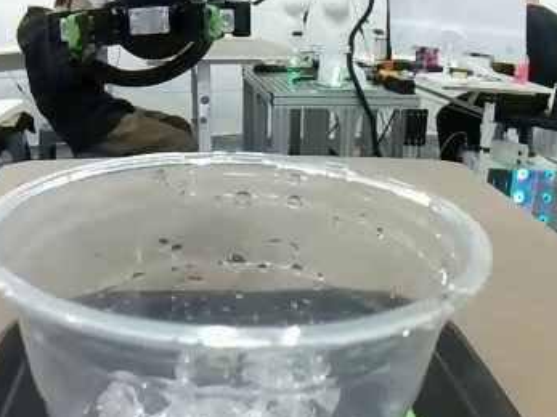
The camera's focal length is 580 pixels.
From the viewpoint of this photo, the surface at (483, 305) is 39 centimetres away.
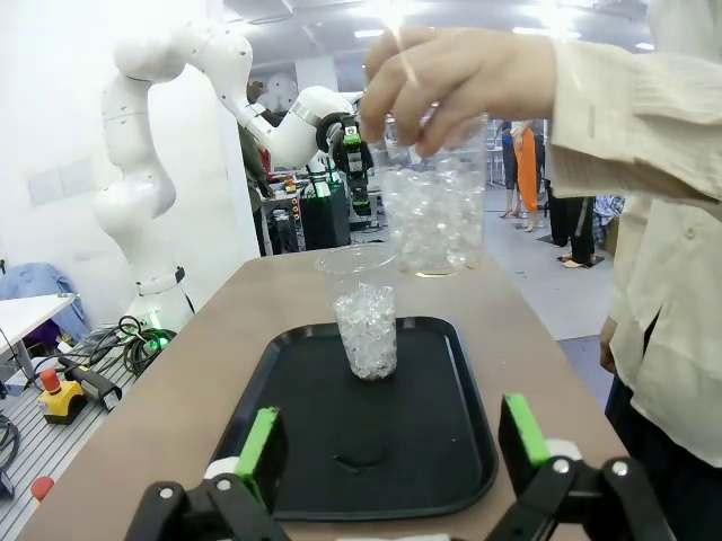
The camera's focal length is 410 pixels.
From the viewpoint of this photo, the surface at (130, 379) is 73 centimetres away.
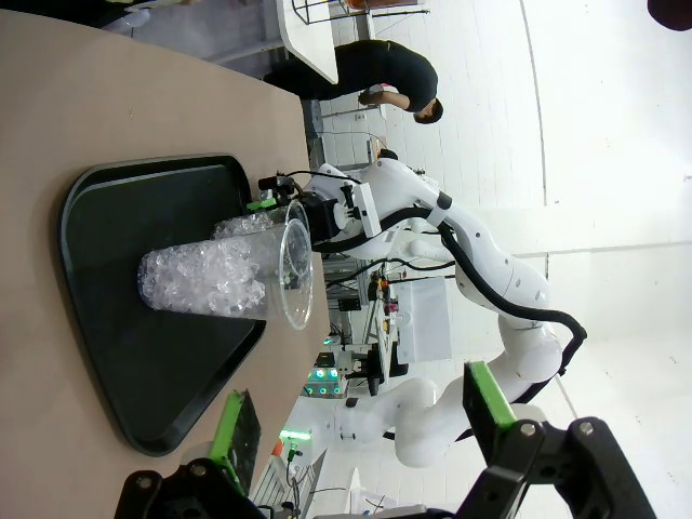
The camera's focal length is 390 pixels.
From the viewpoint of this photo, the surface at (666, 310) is 372 centimetres away.
